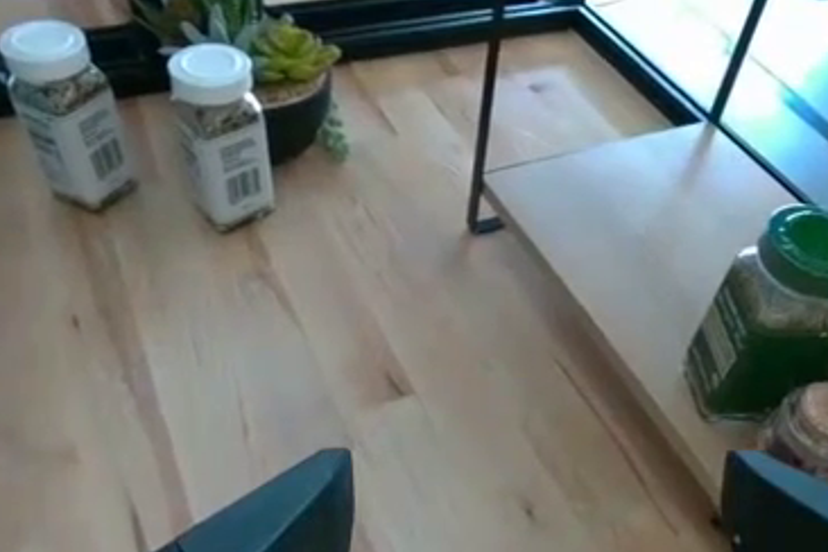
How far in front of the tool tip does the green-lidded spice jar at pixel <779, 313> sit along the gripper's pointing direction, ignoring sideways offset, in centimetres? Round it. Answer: 20
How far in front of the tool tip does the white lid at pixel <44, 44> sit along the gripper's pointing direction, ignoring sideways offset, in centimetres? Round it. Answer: 34
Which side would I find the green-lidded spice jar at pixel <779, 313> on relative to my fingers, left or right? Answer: right
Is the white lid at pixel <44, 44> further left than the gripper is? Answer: yes
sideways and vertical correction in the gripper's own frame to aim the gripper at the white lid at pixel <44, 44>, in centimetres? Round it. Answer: 25 left / 7 up
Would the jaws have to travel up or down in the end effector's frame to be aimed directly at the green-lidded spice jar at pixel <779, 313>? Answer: down
